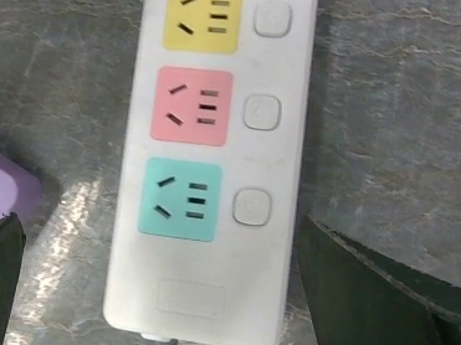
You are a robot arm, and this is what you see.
Relative to the camera, the long white power strip sits at a depth of 21.5 centimeters.
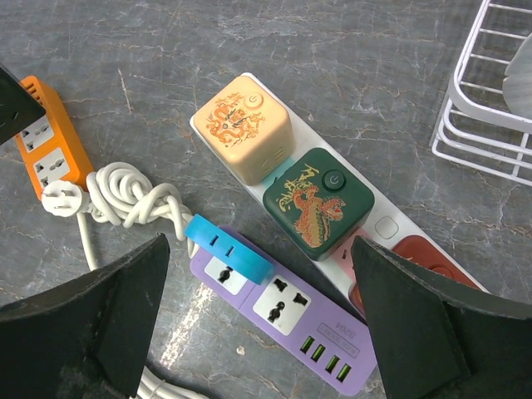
Relative to the camera, the purple power strip near <291, 320> sits at a depth of 24.2 centimeters.
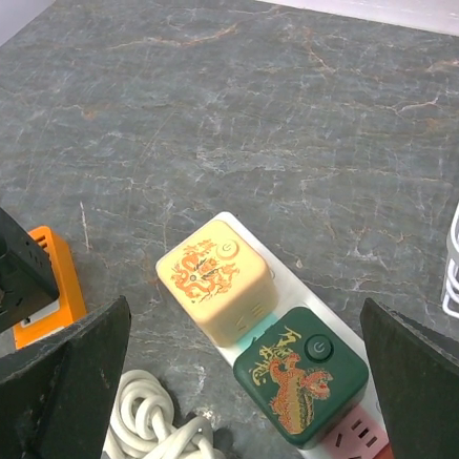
Relative to the camera, the cream cube near <214, 278> sits at a depth of 25.1 centimeters.
